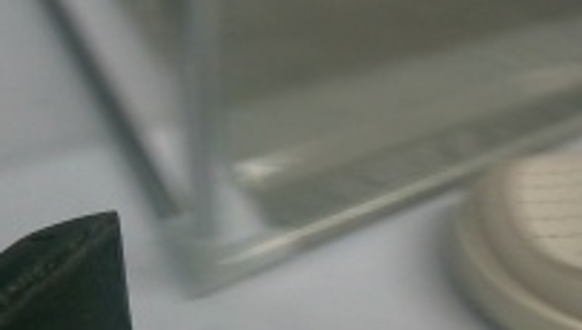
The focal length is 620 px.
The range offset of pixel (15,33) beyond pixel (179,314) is 10.5 cm.
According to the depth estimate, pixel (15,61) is 28.2 cm from the camera.
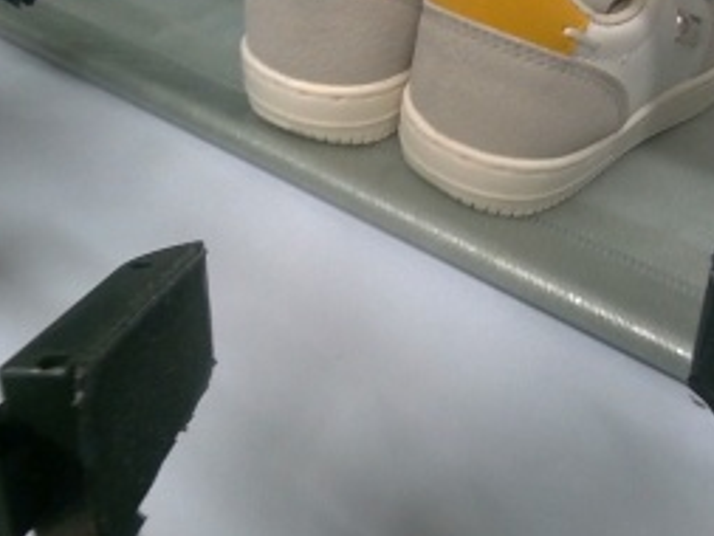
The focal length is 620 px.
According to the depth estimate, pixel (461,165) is 16.5 cm from the camera.
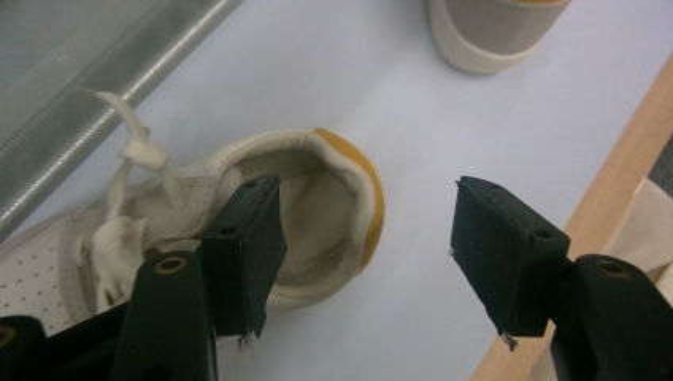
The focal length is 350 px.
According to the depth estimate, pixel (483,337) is 17.7 cm from the camera.
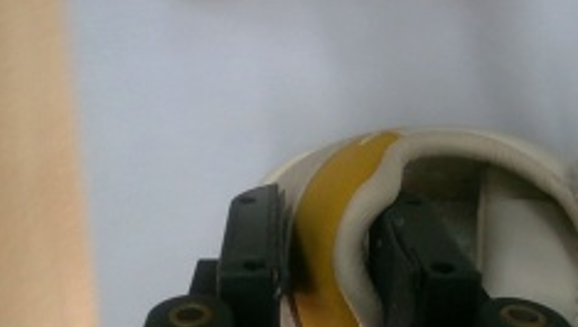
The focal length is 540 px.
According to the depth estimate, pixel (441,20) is 18.1 cm from the camera.
